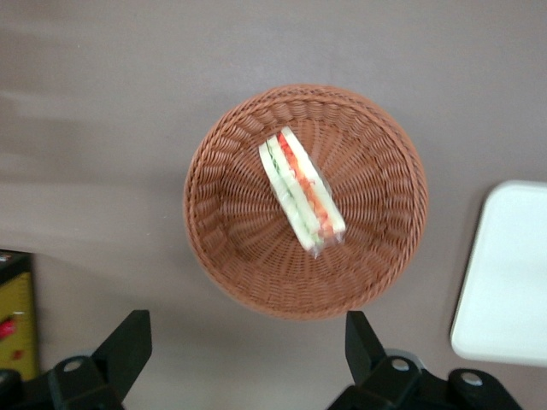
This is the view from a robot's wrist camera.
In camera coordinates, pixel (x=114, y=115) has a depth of 432 mm.
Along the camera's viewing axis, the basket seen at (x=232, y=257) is 455 mm out.
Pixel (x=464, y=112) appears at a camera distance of 421 mm.
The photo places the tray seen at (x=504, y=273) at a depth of 472 mm.
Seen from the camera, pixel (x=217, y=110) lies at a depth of 427 mm.
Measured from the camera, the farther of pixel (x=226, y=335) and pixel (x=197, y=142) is pixel (x=226, y=335).
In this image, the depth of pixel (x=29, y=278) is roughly 483 mm.
